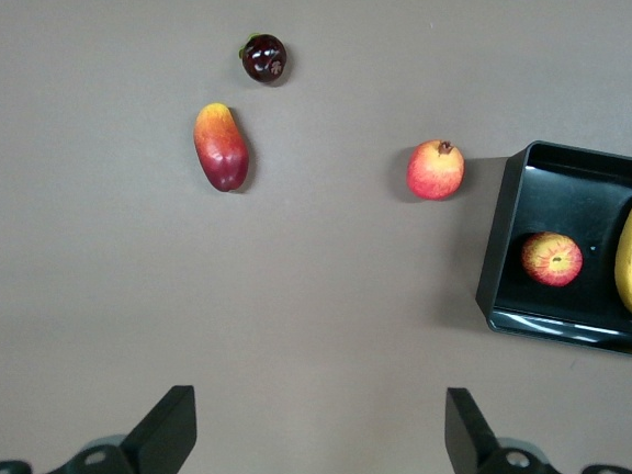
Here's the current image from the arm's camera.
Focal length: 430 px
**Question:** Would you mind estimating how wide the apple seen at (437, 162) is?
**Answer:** Something like 7.1 cm.

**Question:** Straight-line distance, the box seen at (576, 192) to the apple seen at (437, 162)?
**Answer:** Looks like 22.8 cm.

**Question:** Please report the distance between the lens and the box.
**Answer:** That's 61.0 cm.

